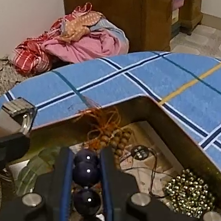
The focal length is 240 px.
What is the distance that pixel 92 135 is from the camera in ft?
0.762

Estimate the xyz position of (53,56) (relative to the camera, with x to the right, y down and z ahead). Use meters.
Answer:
(-0.278, -0.262, 1.111)

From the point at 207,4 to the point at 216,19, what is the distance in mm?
159

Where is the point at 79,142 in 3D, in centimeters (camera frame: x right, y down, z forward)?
(-3.1, 3.2, 23.5)

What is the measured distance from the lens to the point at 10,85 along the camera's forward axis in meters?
1.046

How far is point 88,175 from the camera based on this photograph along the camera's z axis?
0.350ft

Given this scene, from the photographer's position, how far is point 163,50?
142.2cm

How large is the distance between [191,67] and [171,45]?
57.38 inches

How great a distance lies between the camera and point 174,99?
296 millimetres

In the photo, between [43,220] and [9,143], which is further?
[9,143]

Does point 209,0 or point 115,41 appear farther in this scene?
point 209,0

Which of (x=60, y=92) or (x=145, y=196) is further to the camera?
(x=60, y=92)

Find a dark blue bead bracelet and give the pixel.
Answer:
(88, 203)

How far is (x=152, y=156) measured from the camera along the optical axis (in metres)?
0.235

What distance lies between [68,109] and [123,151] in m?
0.087

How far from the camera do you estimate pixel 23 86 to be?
31.5 cm

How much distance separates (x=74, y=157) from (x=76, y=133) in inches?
4.47

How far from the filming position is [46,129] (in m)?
0.207
